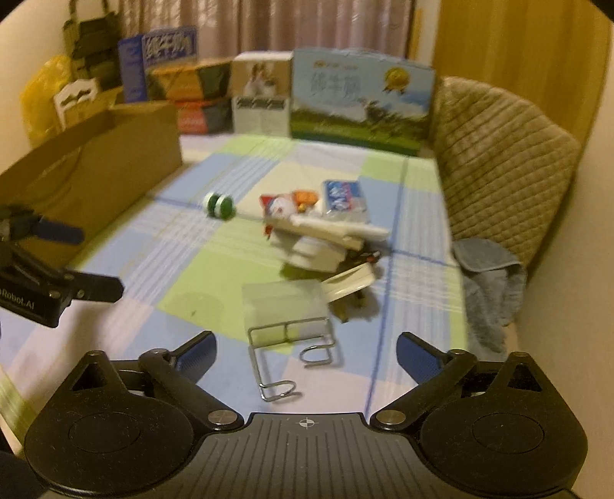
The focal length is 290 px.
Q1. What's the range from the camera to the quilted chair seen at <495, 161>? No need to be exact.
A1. 549 mm.

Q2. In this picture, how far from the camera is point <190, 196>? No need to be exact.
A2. 411 mm.

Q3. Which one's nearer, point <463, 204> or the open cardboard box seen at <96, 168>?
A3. The open cardboard box seen at <96, 168>.

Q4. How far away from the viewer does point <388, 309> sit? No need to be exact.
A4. 282 mm.

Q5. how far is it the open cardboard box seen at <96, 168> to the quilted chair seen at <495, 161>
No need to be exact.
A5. 791 mm.

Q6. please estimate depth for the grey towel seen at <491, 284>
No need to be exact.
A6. 601 mm.

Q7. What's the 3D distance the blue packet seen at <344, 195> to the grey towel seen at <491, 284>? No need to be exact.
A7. 488 mm.

